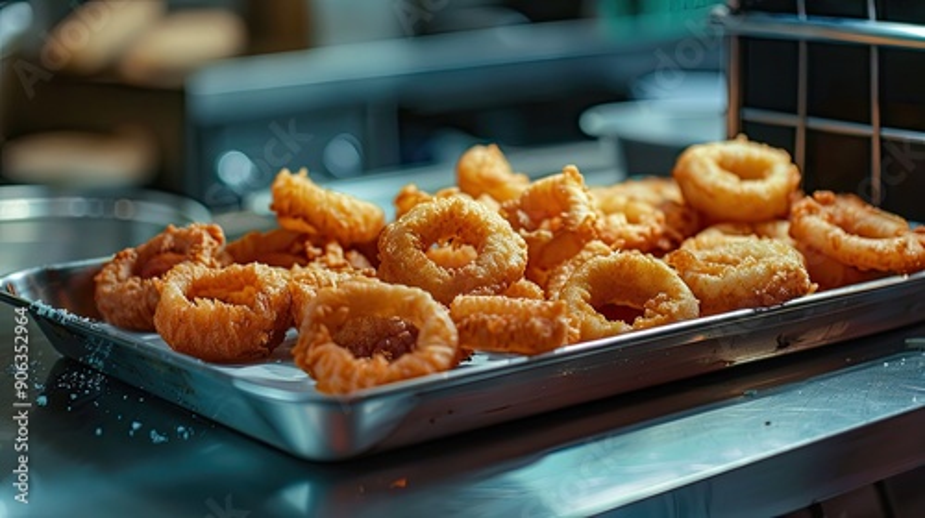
depth of the spot at 37,237 relative to the spot at 639,354, how much more
[meters] Tell me briefly.
=> Estimated 0.406 metres.
What depth would a depth sensor at the camera report for the onion ring at 372,361 in meters? Tell me briefly.
=> Somewhere near 0.938 metres.
Quick one: depth of the spot at 739,313 in meters? Answer in a sentence.
=> The spot at 739,313 sits about 1.007 metres away.
Depth to the spot at 583,428, please. [meters] Tell me briefly.
=> Estimated at 0.975 metres.
Not the pixel distance, the real one: how far is the onion ring at 372,361 from the spot at 739,313 in meters? Tell me briefly.
=> Around 0.193 metres.
What's the straight distance from the spot at 639,354 over to the spot at 583,428 in meters? Answer in a sentence.
=> It's about 0.046 metres.
